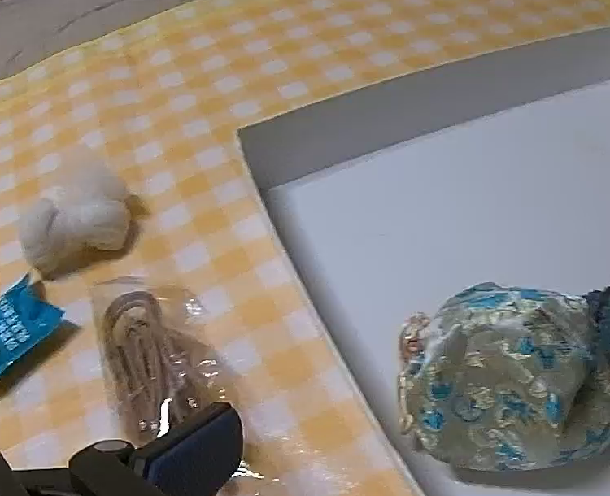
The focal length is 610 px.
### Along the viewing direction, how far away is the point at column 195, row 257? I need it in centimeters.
Around 34.4 centimeters.

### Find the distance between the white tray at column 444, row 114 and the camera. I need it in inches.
Around 14.8 inches.

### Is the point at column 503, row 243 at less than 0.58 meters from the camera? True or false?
True.

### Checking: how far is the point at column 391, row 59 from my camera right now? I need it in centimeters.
Around 45.2 centimeters.

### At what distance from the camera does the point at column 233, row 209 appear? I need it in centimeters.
Around 36.5 centimeters.

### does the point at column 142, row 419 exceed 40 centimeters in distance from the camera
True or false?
False.

